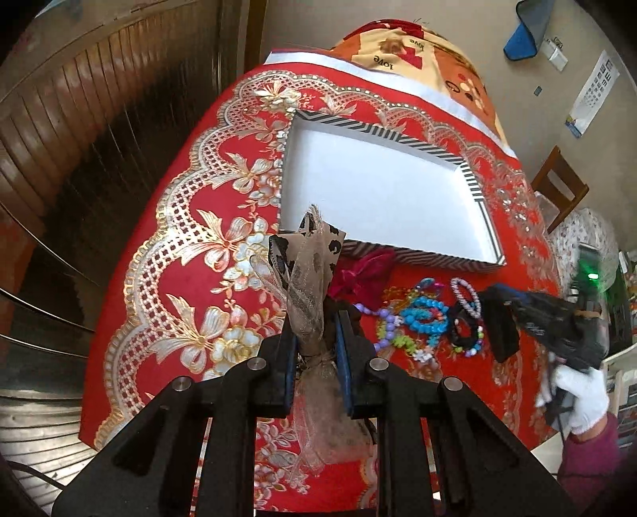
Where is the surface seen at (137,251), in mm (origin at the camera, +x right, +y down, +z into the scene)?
(-198, -10, 221)

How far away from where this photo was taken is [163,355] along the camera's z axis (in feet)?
0.617

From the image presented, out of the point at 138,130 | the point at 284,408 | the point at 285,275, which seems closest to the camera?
the point at 284,408

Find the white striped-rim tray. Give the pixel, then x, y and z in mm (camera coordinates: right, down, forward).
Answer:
[430,255], at (131, -6, 258)

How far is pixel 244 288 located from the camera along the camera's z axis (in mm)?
235

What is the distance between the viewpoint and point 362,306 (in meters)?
0.240

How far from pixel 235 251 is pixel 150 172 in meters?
0.325

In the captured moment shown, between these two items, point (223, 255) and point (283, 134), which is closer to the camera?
point (223, 255)

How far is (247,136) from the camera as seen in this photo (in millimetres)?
326

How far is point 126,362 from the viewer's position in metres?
0.174

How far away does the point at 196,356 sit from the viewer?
19.7cm

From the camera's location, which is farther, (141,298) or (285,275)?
(141,298)

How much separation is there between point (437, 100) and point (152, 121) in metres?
0.611

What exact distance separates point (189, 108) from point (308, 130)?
1.140 ft

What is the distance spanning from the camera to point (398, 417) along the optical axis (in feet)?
0.177

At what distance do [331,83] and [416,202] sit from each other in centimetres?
29.9

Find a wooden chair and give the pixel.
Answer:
(557, 179)

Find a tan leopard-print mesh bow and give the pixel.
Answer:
(309, 271)

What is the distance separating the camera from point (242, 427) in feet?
0.169

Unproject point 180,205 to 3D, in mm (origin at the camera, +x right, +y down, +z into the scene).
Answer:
(-160, -66, 256)
